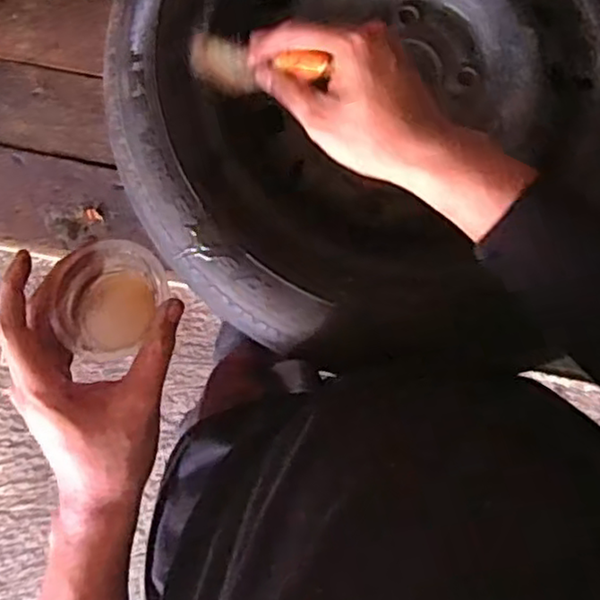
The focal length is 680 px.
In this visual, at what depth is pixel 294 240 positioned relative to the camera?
0.562m

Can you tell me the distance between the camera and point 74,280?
41.8 cm

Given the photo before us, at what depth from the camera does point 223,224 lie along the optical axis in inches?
21.56

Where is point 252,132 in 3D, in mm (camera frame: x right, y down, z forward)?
(-41, -147, 567)

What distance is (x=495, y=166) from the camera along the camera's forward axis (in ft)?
1.308

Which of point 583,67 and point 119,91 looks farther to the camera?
point 583,67

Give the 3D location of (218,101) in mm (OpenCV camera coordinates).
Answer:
(-70, -171, 556)

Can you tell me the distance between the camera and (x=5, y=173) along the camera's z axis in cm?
69.4

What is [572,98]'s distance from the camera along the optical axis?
1.954 ft

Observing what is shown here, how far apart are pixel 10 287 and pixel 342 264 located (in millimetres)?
273

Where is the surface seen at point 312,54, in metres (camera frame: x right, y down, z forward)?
(0.008, -0.151, 0.396)

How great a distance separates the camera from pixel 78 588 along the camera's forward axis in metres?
0.390

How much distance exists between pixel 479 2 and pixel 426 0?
4.7cm

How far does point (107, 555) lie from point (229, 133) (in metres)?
0.325

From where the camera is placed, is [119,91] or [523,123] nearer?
[119,91]

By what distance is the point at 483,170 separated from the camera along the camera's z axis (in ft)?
1.299

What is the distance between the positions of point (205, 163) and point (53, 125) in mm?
261

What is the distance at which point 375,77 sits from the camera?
39.2 centimetres

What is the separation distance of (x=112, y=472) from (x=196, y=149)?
0.267m

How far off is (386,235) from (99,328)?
0.797 ft
